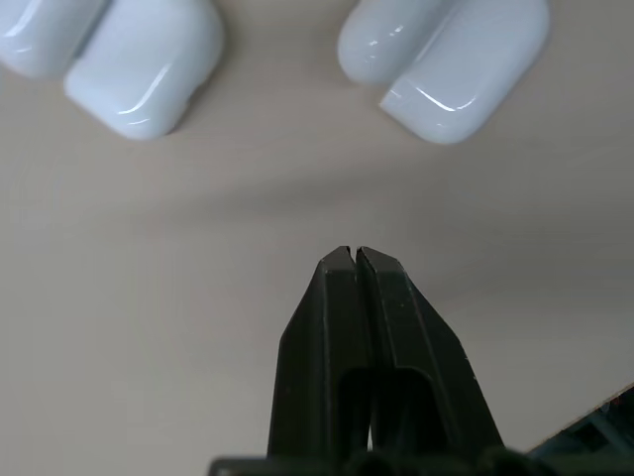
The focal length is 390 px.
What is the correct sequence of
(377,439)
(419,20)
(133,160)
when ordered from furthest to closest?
(133,160) → (419,20) → (377,439)

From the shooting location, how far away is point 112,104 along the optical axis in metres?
0.106

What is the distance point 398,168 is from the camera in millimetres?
117

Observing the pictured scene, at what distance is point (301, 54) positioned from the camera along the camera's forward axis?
111 millimetres

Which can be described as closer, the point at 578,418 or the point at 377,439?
the point at 377,439

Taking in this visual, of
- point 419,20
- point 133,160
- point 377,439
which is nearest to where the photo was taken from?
point 377,439

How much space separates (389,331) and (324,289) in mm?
15

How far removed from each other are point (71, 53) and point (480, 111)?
109 millimetres

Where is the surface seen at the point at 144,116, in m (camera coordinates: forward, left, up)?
(0.109, 0.048, 0.035)

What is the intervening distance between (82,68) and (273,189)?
0.197 ft

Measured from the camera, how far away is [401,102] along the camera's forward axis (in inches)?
4.11

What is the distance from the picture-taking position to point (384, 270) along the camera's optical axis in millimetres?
79

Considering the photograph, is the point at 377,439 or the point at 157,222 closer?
the point at 377,439

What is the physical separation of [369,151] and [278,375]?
74 mm

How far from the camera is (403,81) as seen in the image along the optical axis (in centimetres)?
10.0

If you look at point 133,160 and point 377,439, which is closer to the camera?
point 377,439

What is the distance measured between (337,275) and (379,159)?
0.173 ft

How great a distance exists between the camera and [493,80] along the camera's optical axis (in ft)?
0.328

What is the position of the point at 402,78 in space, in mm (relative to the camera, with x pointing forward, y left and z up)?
(99, -22, 41)

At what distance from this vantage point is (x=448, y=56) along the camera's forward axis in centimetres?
9.6

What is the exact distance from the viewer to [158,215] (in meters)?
0.127

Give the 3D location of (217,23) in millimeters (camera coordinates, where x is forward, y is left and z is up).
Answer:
(107, 27, 60)
